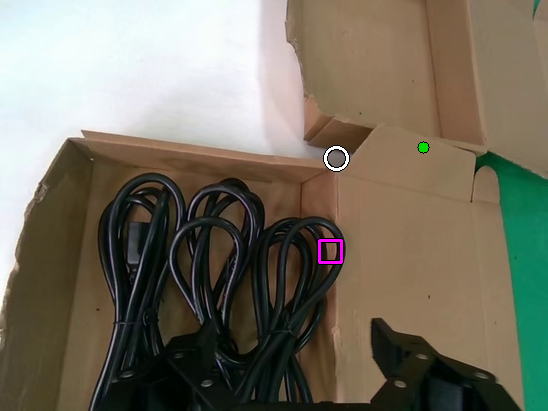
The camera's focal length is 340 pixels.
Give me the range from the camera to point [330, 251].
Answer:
10.2 inches
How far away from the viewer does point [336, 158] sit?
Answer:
13.1 inches
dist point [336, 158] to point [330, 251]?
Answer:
4.4 inches
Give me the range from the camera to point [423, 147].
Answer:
11.5 inches
